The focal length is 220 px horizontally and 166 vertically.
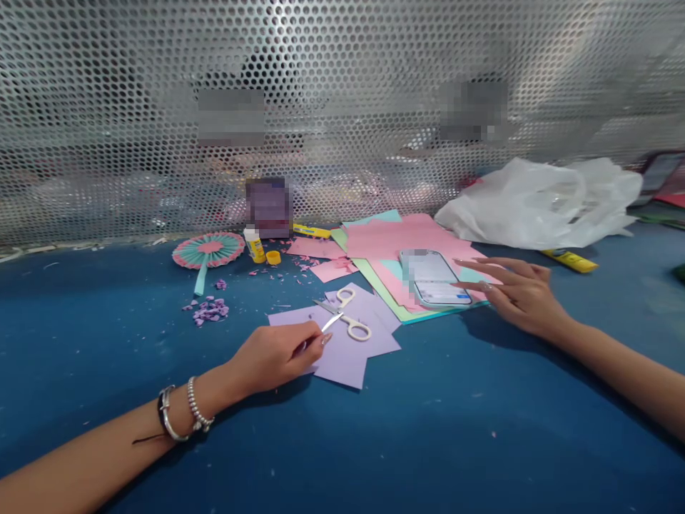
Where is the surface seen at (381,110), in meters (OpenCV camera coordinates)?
(0.185, -0.961, 1.147)

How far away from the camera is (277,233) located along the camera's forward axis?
45.4 centimetres

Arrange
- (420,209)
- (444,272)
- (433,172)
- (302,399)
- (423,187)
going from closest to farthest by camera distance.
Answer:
(302,399), (444,272), (420,209), (423,187), (433,172)

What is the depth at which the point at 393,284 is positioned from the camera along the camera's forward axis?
383 millimetres

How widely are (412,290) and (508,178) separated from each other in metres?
0.329

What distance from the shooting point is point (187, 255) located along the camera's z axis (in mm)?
399

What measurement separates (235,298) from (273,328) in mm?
145

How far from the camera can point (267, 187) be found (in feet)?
1.388

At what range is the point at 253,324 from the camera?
0.989ft

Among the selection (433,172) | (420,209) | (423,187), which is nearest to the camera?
(420,209)

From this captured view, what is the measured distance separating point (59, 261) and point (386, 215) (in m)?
0.732

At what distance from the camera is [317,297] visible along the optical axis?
1.157ft

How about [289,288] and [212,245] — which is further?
[212,245]

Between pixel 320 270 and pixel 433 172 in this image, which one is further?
pixel 433 172

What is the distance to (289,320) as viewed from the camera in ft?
1.029

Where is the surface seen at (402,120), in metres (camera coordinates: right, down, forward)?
(0.294, -0.913, 1.190)

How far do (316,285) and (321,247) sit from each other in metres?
0.129

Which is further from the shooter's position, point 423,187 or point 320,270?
point 423,187

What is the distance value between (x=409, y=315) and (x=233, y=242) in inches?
14.73

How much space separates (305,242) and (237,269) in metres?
0.161

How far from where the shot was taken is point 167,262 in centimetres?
39.7

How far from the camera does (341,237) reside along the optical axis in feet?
1.631

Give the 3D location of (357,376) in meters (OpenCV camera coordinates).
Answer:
(0.016, 0.178, 0.256)
